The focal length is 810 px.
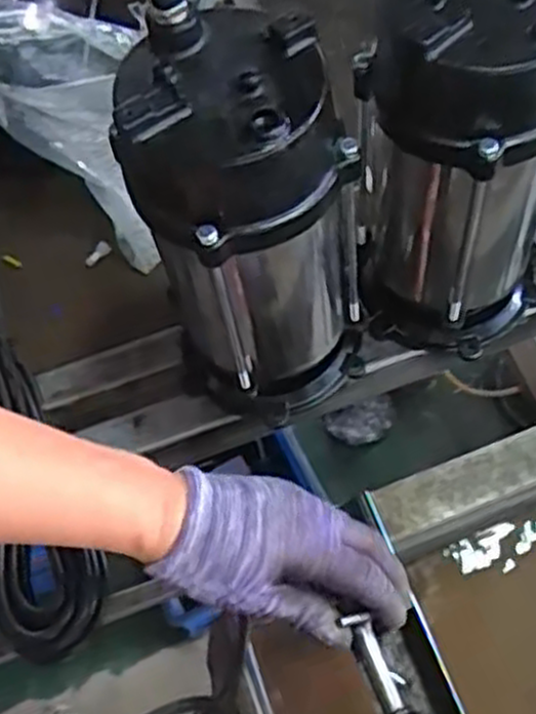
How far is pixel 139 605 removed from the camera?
1210mm

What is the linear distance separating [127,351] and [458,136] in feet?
1.117

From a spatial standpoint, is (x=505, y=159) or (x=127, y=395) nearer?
(x=505, y=159)

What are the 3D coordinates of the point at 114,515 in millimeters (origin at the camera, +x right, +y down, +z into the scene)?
(-82, 85, 439)

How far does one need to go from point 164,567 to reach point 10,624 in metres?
0.154

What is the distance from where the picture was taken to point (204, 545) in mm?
456

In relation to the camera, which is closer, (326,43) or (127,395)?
(127,395)

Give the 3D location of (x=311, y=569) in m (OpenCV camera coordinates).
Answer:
(0.025, 0.122, 0.464)

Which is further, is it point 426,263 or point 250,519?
point 426,263

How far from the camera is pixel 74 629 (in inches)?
21.91

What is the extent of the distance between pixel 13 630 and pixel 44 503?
0.572 ft

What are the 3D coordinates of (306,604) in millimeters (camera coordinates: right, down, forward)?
(23, 146, 475)

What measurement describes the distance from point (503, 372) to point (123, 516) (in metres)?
1.161

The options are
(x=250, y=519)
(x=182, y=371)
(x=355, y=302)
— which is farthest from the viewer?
(x=182, y=371)

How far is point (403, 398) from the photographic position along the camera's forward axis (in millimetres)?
1479

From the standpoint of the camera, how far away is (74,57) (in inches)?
27.08

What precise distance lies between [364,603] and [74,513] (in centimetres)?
17.8

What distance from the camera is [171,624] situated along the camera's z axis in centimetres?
123.1

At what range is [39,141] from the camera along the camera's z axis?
677 mm

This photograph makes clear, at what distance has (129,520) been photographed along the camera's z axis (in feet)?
1.453

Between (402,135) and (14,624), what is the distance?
0.400 meters

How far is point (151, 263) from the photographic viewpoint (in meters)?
0.714

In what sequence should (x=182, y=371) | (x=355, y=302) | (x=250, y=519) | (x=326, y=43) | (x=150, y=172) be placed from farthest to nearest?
(x=326, y=43)
(x=182, y=371)
(x=355, y=302)
(x=250, y=519)
(x=150, y=172)
